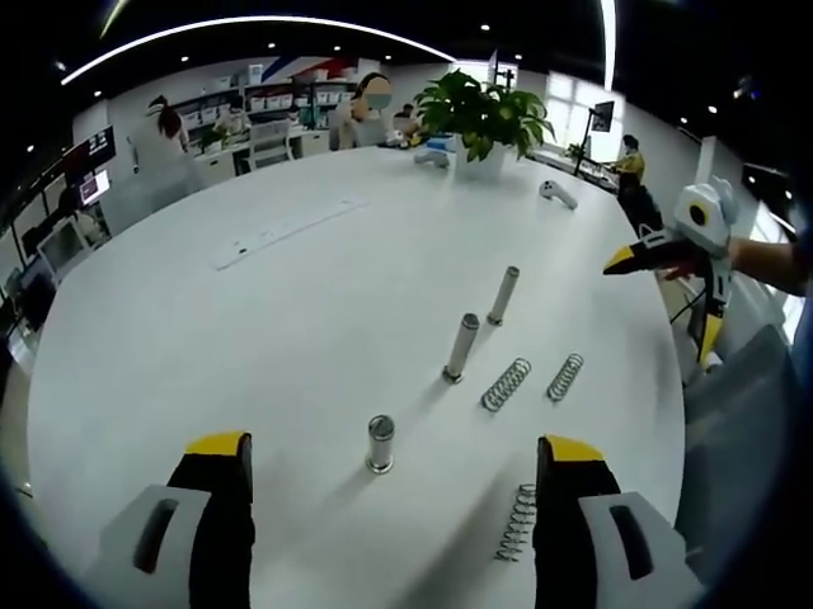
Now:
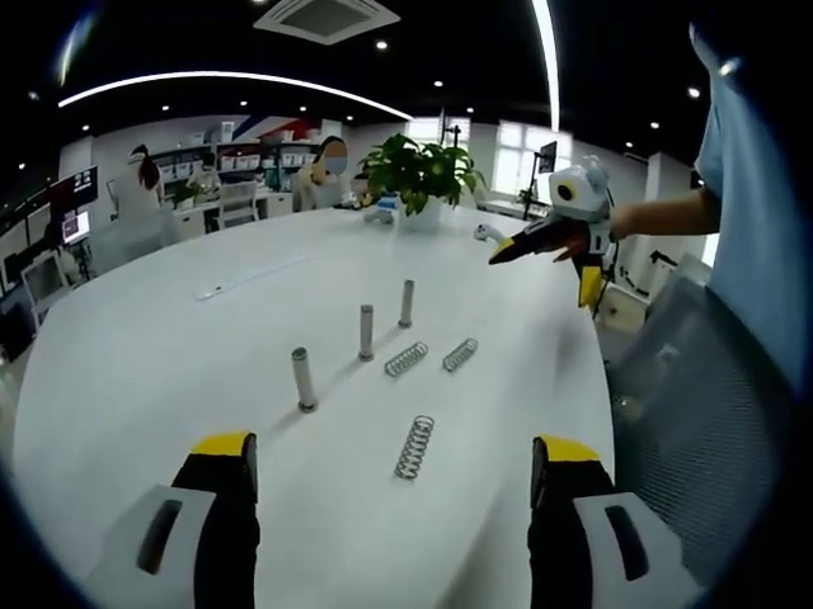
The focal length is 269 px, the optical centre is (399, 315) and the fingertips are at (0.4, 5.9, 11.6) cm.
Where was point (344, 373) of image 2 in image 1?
[424, 402]
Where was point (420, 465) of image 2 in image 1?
[524, 544]
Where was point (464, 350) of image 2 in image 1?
[569, 371]
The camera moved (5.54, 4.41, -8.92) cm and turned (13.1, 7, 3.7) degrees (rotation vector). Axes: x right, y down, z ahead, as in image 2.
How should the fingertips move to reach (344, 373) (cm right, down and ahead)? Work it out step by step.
Match in image 1: (424, 402)
Lens distortion: small
Without the rotation = (424, 402) rotated by (-13.1, -7, -3.7) degrees = (400, 475)
Disparity in y = 475 - 373 = 102 px
Pixels from centre = 475 - 315 = 160 px
Depth = (focal length × move down - pixels from centre × move ahead) / disparity = (269 × 4.41 - 160 × (-8.92)) / 102 = (1186.29 - (-1427.2)) / 102 = 2613.49 / 102 = 25.6 cm
Right of the camera ≈ -5.4 cm
Down from the camera ≈ 5.8 cm
From the fingertips = (right, down, depth) - fingertips = (-5.4, 5.8, 25.6) - (0.4, 5.9, 11.6) = (-5.8, -0.1, 14.0) cm
If I closed now, would that point be between the fingertips? no
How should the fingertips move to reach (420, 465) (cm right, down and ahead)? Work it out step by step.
Match in image 1: (524, 544)
Lens distortion: too large to triangulate
Estimated depth ≈ 16.9 cm
Right of the camera ≈ 1.5 cm
Down from the camera ≈ 10.7 cm
From the fingertips = (right, down, depth) - fingertips = (1.5, 10.7, 16.9) - (0.4, 5.9, 11.6) = (1.1, 4.8, 5.3) cm
If I closed now, would that point be between the fingertips? no
